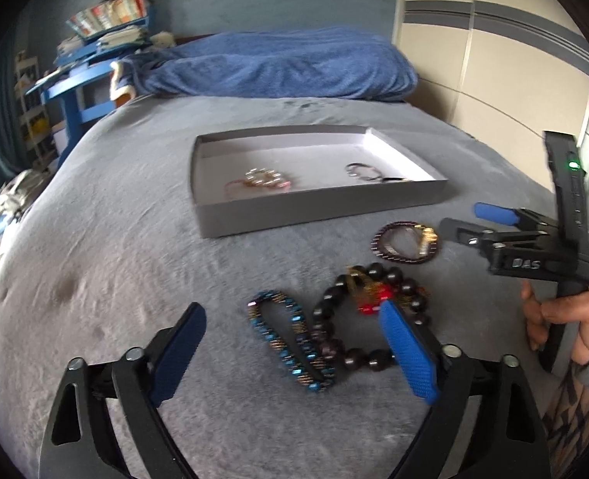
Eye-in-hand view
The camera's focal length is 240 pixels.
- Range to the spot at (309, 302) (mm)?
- approx. 161 mm
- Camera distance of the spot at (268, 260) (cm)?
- approx. 18.6 cm
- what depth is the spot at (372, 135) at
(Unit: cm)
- approx. 37.3 cm
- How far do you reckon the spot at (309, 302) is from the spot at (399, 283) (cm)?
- approx. 6.9 cm
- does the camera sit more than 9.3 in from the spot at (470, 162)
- yes
